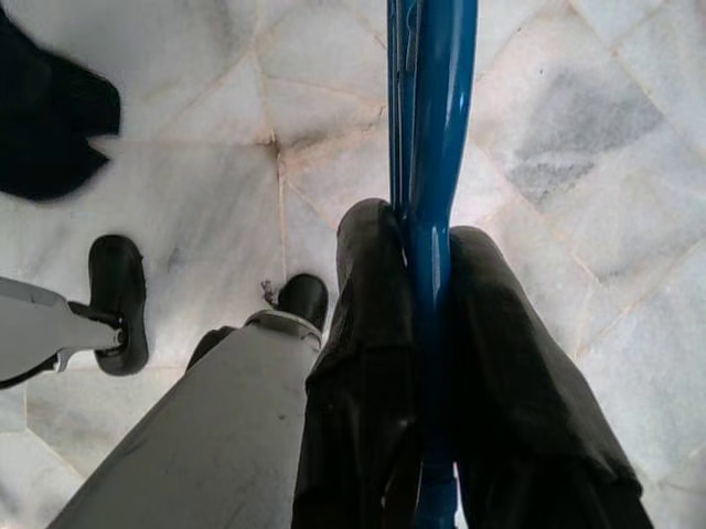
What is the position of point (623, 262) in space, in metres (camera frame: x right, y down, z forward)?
(0.414, 0.003, 0.681)

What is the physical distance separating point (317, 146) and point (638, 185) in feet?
1.60

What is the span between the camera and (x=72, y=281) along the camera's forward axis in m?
0.62

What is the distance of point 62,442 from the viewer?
0.65 meters

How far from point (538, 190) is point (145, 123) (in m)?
0.57

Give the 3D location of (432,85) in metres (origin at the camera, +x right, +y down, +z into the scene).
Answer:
(0.011, -0.025, 0.063)

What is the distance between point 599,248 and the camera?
0.68m

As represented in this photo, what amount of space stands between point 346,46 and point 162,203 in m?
0.34

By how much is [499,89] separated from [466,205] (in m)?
0.17

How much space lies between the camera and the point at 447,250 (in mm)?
71

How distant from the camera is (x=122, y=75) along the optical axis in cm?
60.5

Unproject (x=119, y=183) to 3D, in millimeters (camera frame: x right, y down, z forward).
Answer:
(-321, -106, 615)

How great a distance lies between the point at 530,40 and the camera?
2.123ft

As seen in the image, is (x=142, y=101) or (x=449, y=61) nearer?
(x=449, y=61)

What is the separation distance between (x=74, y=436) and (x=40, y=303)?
1.107ft

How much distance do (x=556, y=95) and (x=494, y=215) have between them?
19.9cm

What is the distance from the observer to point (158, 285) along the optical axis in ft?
2.06

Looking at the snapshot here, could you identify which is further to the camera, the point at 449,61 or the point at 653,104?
the point at 653,104

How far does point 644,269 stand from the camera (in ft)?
2.25

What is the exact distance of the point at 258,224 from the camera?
0.63 m
